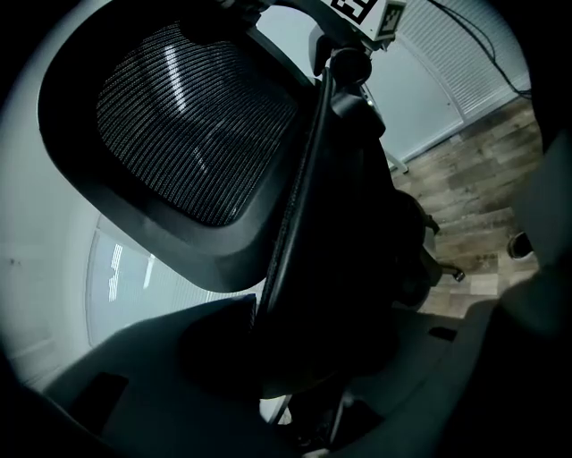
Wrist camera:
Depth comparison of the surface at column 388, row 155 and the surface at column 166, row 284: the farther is the surface at column 388, row 155.
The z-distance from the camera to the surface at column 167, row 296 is 737 mm.
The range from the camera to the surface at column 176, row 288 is 771 mm.
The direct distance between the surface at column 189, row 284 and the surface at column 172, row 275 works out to 150 mm.
